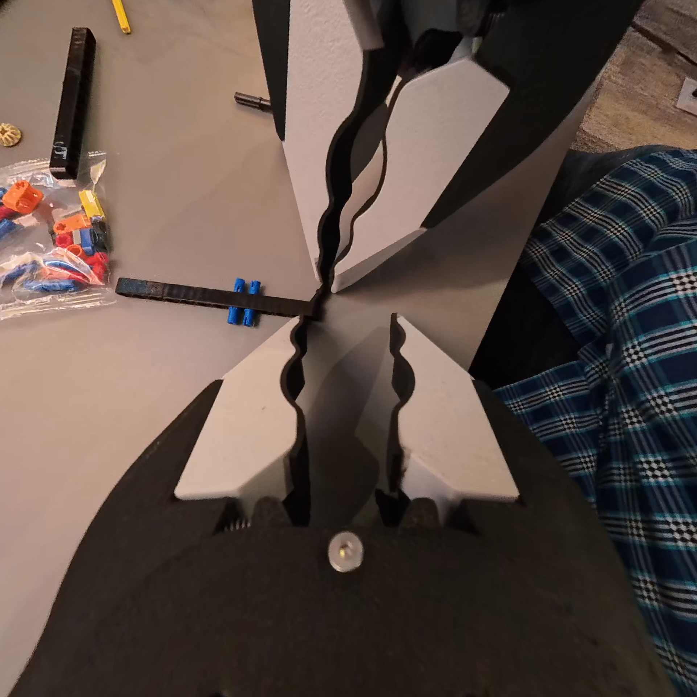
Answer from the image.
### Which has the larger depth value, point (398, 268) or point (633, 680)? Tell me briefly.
Point (398, 268).

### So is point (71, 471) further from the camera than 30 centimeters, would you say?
no

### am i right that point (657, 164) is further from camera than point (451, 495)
yes

